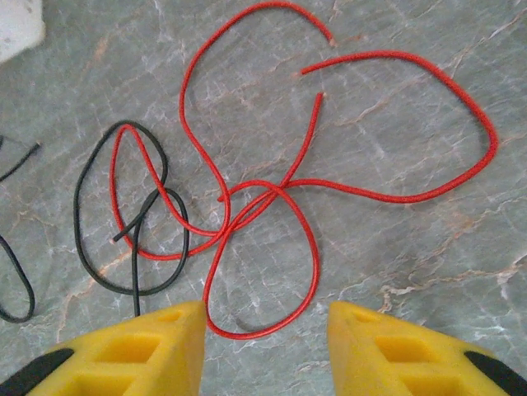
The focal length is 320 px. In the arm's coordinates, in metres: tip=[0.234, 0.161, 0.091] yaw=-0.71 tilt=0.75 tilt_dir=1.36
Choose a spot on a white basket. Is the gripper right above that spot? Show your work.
White basket: at (22, 30)
Spot straight below the gripper: (330, 291)
Error right in the image ≈ -0.247 m
Error up in the image ≈ 0.207 m
Image right, in the arm's axes = (cos(yaw), sin(yaw)) = (cos(-0.71), sin(-0.71)) = (0.758, -0.652)
Image up, in the arm's axes = (-sin(yaw), cos(yaw)) = (0.652, 0.758)
Move = error right * image right + error up * image up = -0.247 * (0.758, -0.652) + 0.207 * (0.652, 0.758) = (-0.052, 0.318) m
Goal = tip + move = (0.234, 0.161) + (-0.052, 0.318) = (0.182, 0.479) m
Distance to move = sqrt((-0.052)^2 + 0.318^2) = 0.322 m
Lined up (within 0.02 m)? 0.322 >= 0.02, so no
